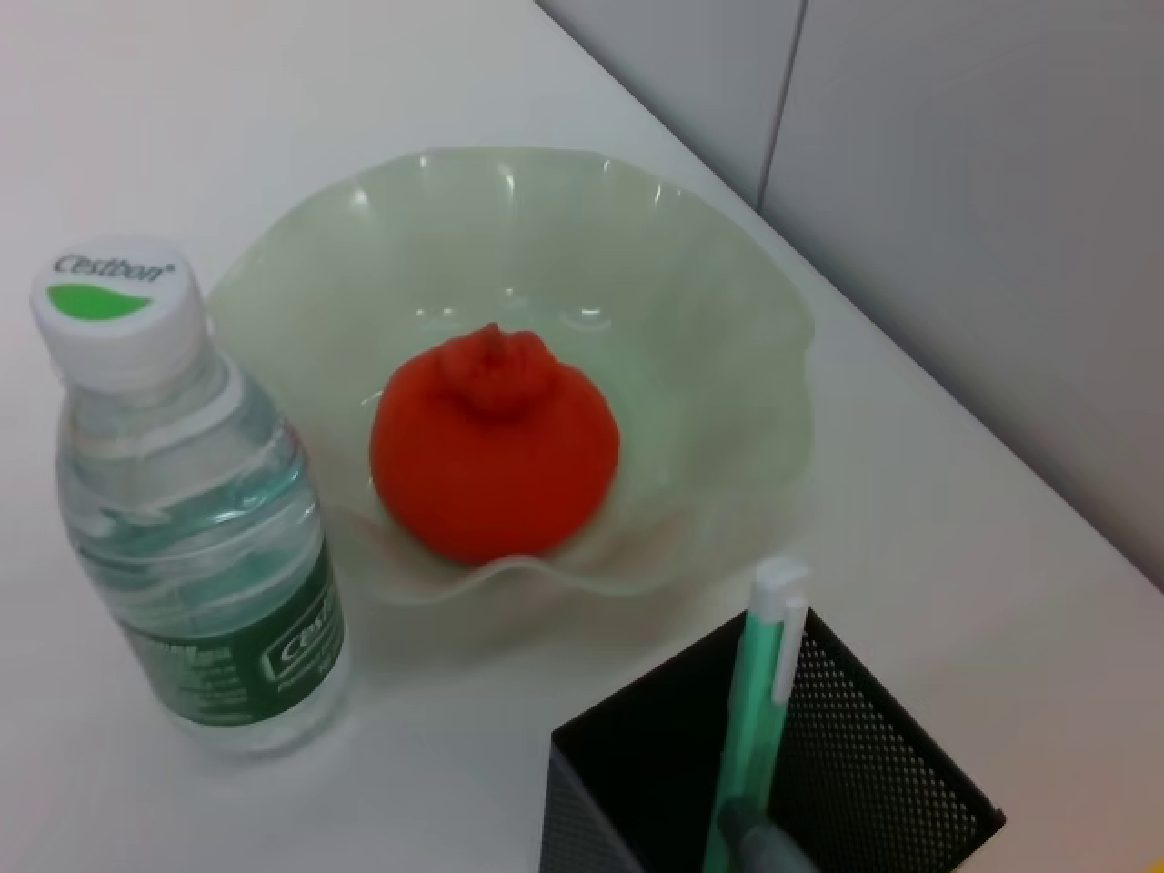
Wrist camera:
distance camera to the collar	not in this picture
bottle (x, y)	(184, 511)
